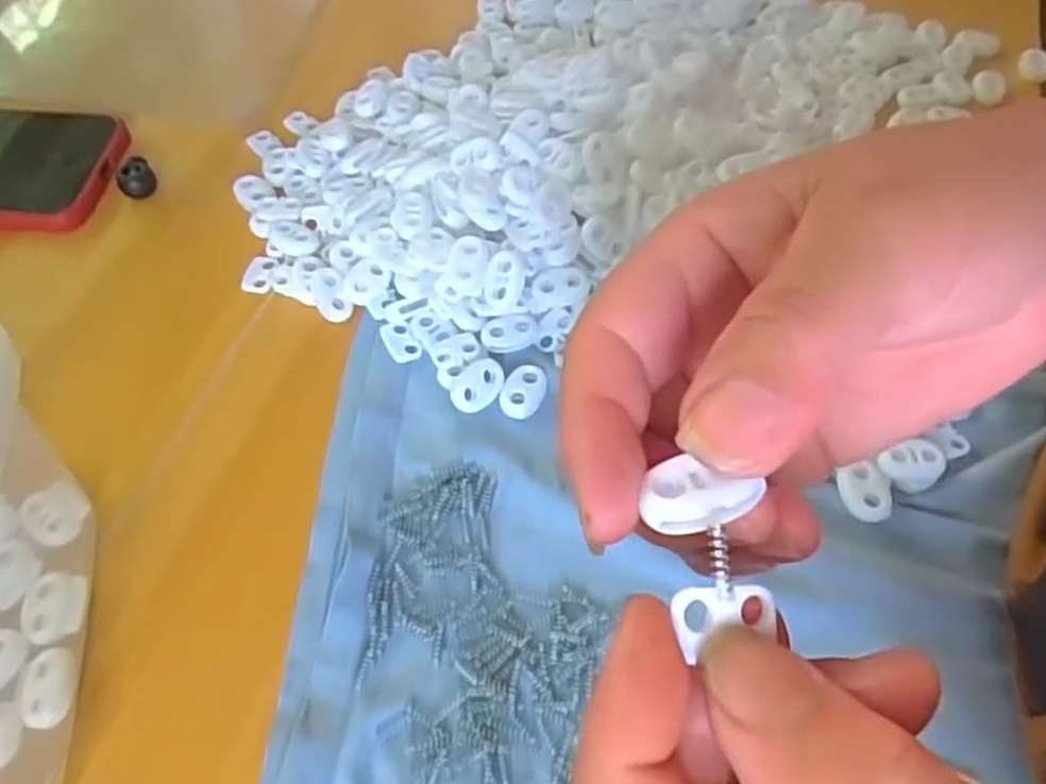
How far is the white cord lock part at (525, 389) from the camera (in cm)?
29.4
